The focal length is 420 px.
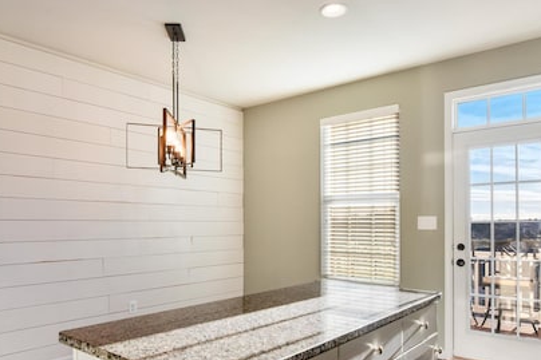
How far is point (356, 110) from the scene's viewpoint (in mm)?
4532

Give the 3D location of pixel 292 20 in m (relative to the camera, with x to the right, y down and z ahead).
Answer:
(0.15, -1.14, 3.21)

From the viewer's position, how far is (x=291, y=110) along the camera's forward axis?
5061 millimetres

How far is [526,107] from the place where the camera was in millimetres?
3601

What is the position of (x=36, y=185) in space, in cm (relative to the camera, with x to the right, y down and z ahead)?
(-191, 5, 338)

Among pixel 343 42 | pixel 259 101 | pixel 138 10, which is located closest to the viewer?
pixel 138 10

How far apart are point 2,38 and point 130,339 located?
3.00 metres

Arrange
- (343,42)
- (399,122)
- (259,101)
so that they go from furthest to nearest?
(259,101), (399,122), (343,42)

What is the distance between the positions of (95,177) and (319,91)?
2.54 m

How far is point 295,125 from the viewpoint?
5010 millimetres

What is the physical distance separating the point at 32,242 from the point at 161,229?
4.21 ft

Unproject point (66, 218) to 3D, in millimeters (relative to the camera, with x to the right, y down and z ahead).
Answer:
(-1755, 335, 3537)

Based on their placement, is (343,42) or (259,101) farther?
(259,101)

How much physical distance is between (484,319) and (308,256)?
1839 millimetres

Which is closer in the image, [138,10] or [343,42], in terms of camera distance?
[138,10]

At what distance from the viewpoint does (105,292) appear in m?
3.75

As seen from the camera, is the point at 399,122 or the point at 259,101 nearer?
the point at 399,122

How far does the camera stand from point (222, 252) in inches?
199

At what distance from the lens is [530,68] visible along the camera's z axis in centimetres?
358

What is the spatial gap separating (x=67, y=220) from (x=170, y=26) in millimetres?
1813

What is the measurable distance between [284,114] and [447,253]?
2.39 m

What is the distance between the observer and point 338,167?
185 inches

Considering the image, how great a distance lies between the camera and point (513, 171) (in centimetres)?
358
